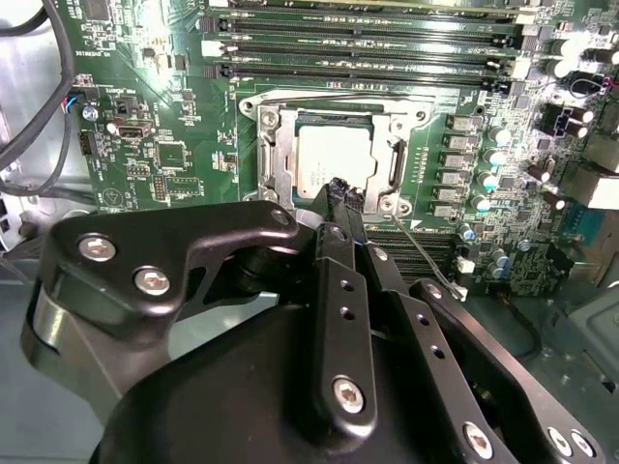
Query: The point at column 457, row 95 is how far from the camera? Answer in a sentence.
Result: Looking through the camera, the point at column 457, row 95 is about 20.4 centimeters away.
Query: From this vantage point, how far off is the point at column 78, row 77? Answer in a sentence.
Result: The estimated depth of the point at column 78, row 77 from the camera is 20.2 centimeters.
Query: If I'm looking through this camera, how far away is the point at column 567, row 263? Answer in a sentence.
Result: The camera is separated from the point at column 567, row 263 by 23.0 centimeters.
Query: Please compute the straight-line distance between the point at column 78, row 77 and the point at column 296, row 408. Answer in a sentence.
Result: The point at column 296, row 408 lies at a distance from the point at column 78, row 77 of about 21.4 centimeters.
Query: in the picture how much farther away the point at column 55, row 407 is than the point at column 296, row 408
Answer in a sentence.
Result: Subtracting the depth of the point at column 296, row 408 from that of the point at column 55, row 407 gives 11.0 centimeters.
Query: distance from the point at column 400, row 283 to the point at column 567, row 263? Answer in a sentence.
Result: distance from the point at column 400, row 283 to the point at column 567, row 263 is roughly 17.4 centimeters
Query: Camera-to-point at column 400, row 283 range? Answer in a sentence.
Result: The point at column 400, row 283 has a depth from the camera of 11.5 centimeters.
